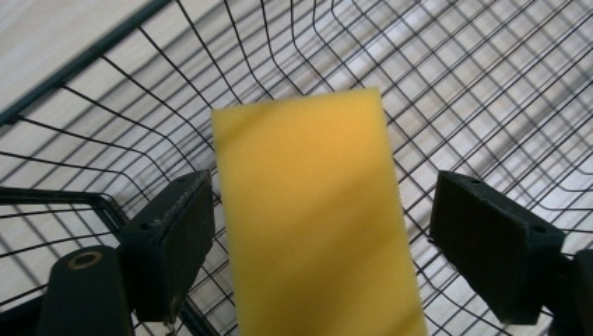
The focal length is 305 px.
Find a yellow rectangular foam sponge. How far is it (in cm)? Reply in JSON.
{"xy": [318, 216], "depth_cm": 11.1}
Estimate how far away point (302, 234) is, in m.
0.110
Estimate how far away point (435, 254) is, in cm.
14.7
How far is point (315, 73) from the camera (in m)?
0.157
